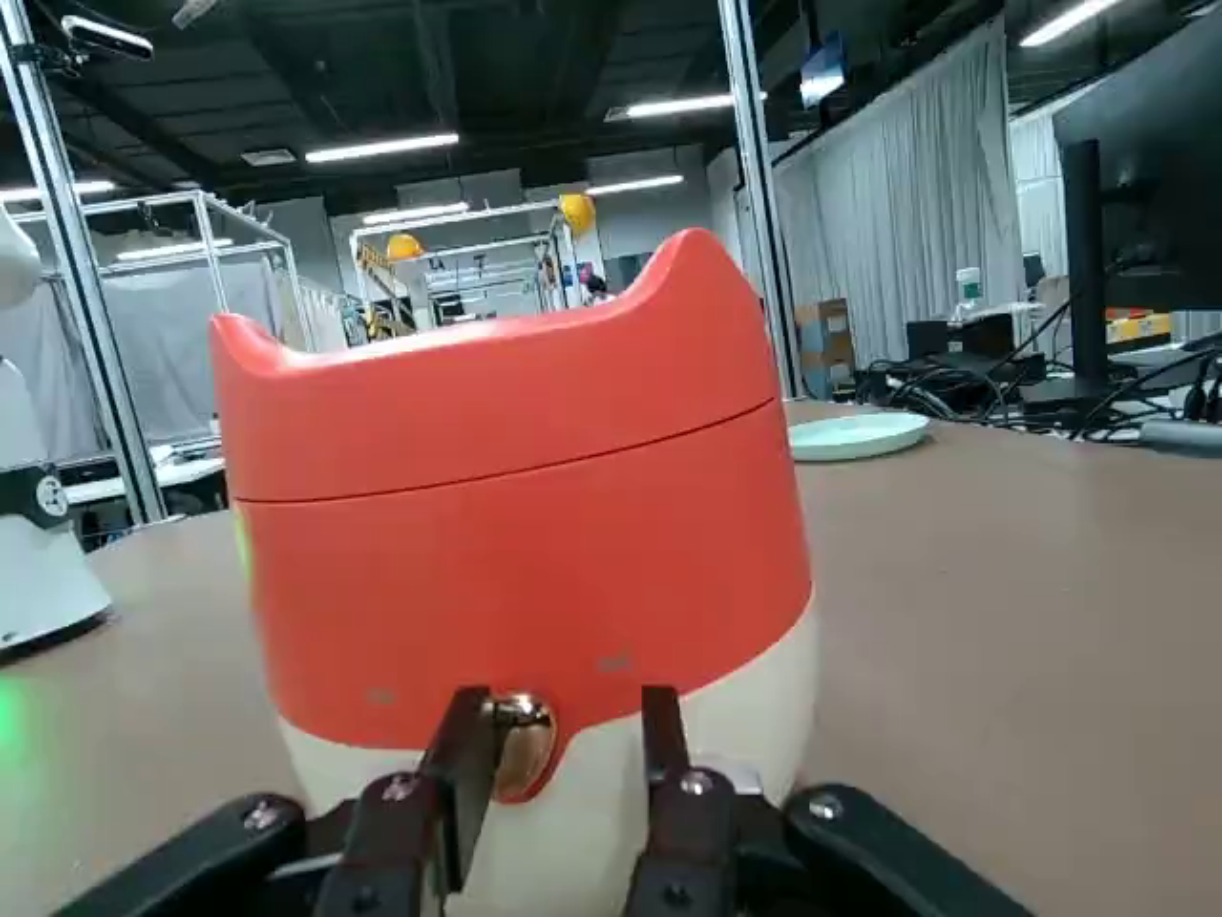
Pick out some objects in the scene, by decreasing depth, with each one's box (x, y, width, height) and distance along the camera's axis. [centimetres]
1. white bottle: [951, 267, 32, 56], 139.1 cm
2. black monitor: [1054, 11, 168, 369], 91.1 cm
3. light green plate: [789, 413, 141, 49], 87.7 cm
4. red and white container: [212, 231, 605, 686], 16.2 cm

